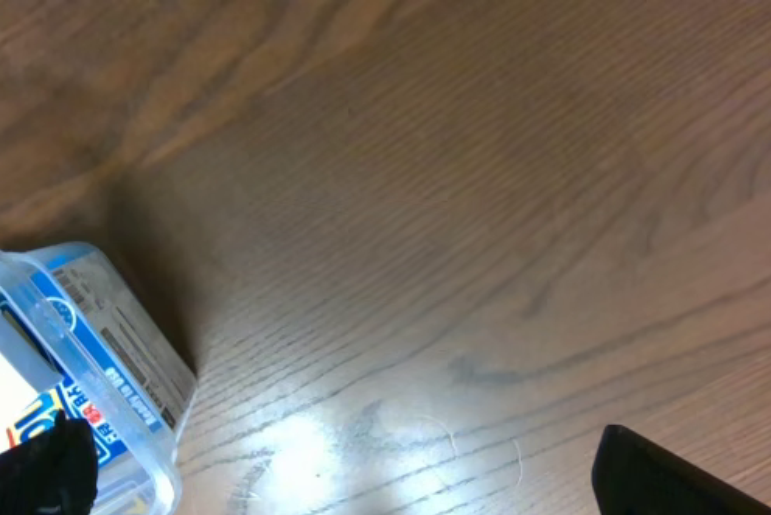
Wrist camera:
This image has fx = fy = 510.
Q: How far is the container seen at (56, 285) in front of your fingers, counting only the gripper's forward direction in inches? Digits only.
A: 4.3
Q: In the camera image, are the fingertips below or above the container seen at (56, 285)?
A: below
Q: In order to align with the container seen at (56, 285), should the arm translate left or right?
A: left
